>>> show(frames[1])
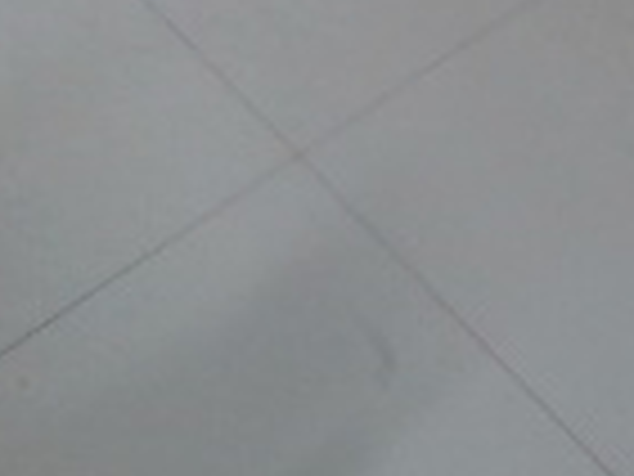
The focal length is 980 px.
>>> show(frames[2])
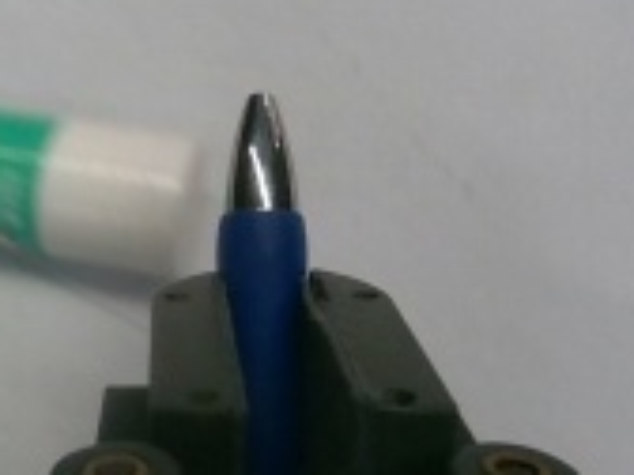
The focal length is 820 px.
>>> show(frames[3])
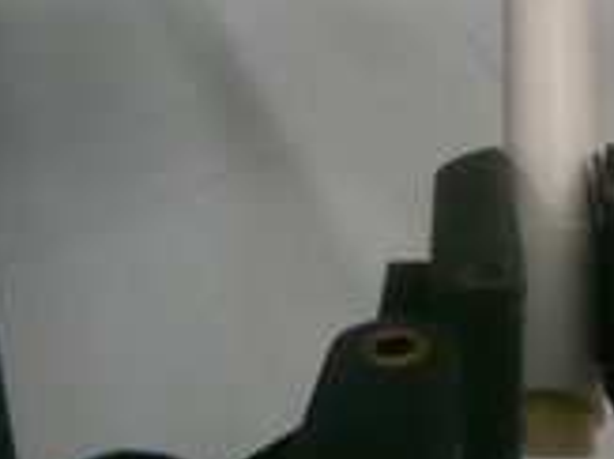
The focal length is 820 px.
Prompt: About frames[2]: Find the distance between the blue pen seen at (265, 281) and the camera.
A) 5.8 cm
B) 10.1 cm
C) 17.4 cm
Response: B) 10.1 cm

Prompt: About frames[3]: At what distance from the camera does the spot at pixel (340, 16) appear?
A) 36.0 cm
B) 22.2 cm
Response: A) 36.0 cm

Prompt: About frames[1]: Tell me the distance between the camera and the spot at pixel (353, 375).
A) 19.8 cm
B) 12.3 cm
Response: A) 19.8 cm

